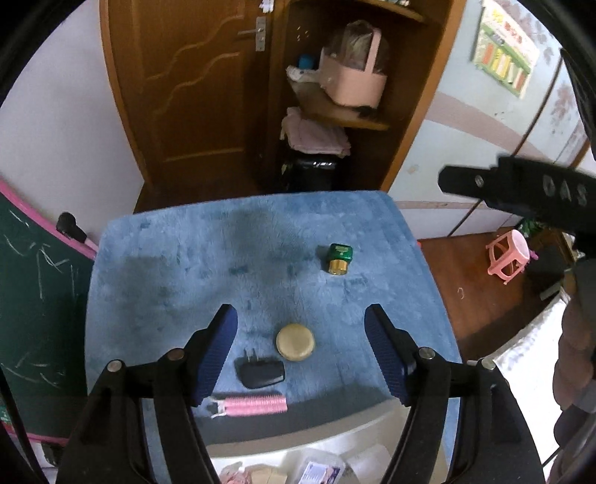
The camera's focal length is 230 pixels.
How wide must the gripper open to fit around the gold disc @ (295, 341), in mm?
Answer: Approximately 54 millimeters.
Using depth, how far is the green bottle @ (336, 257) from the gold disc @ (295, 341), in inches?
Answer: ~5.6 inches
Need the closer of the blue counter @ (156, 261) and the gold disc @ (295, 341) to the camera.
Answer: It looks like the gold disc is nearer.
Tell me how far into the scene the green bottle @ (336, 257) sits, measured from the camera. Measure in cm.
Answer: About 35.2 centimeters from the camera.
